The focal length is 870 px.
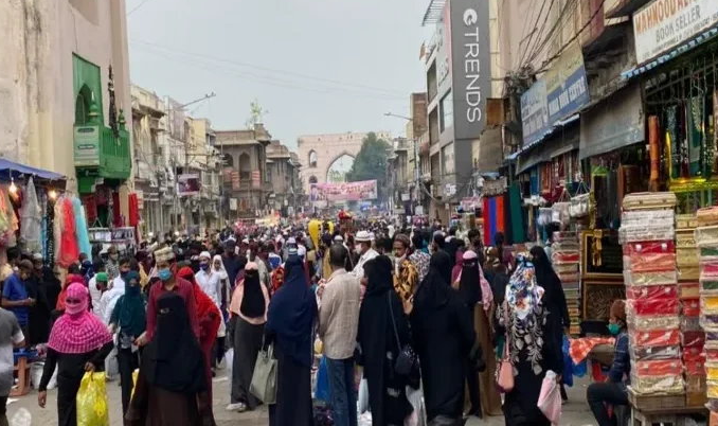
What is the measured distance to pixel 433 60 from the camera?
52.4 meters

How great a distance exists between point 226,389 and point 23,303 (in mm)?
2999

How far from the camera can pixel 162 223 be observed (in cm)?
4225

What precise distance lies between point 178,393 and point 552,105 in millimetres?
9203

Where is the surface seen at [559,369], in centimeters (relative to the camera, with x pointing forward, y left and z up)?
(639, -146, -114)

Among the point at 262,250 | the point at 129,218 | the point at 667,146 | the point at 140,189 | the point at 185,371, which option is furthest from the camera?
the point at 140,189

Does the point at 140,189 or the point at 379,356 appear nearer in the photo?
the point at 379,356

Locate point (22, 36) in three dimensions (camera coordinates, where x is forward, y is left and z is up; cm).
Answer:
(1883, 727, 381)

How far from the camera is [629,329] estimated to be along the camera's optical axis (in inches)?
231

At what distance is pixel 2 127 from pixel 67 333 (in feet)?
43.8

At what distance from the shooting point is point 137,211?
26498mm

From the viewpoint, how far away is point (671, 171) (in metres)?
8.47

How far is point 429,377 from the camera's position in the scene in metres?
6.49

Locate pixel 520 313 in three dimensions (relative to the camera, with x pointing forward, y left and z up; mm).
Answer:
(6415, -1183, -733)

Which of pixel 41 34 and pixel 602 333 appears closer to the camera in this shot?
pixel 602 333

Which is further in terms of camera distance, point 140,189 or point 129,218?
point 140,189

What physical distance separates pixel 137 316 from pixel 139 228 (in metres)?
19.2

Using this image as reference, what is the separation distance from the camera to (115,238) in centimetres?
1951

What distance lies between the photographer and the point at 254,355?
29.8 ft

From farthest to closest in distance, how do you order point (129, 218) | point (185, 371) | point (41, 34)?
point (129, 218) > point (41, 34) > point (185, 371)

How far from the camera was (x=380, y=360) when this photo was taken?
678 cm

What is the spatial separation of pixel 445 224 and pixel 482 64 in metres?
13.9

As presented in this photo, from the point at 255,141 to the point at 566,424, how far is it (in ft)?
218
